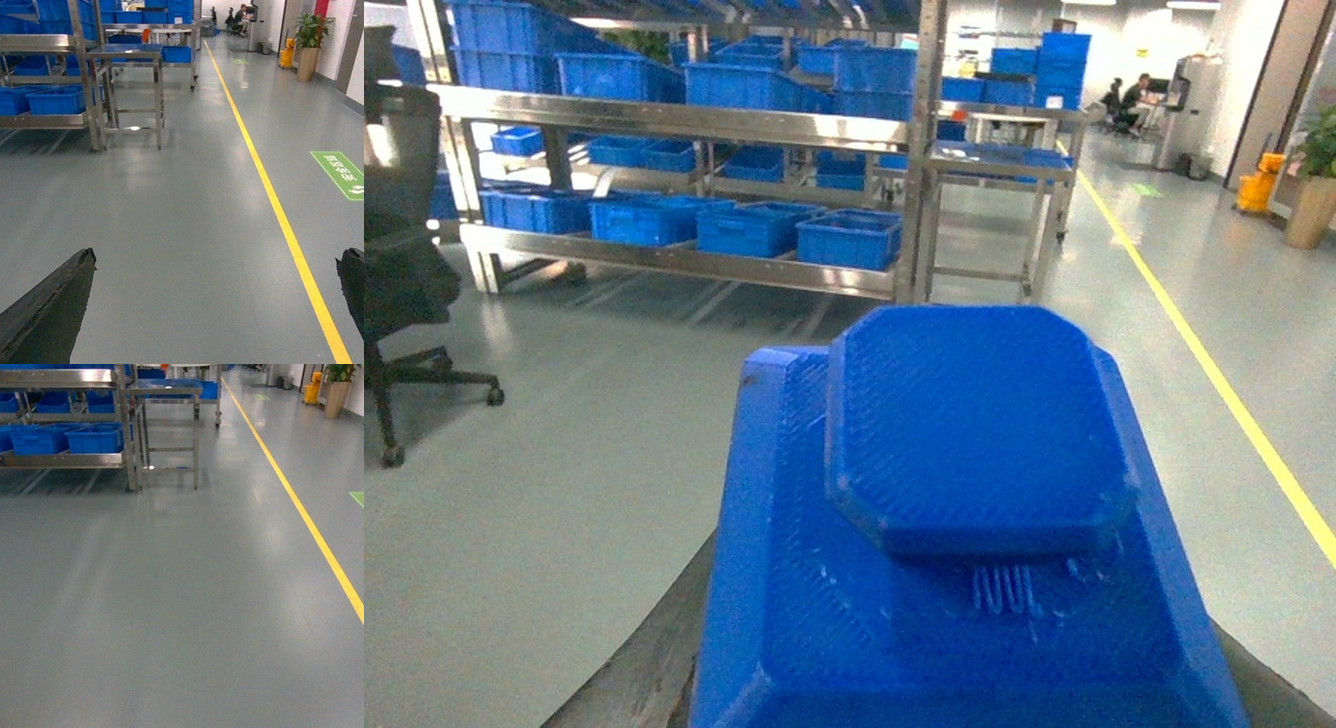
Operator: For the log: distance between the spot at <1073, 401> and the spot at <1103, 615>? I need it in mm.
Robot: 21 mm
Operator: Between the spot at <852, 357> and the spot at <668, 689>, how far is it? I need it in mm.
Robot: 39 mm
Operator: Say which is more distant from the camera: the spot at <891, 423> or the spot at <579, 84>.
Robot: the spot at <579, 84>
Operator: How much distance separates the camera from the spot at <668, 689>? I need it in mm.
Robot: 62 mm
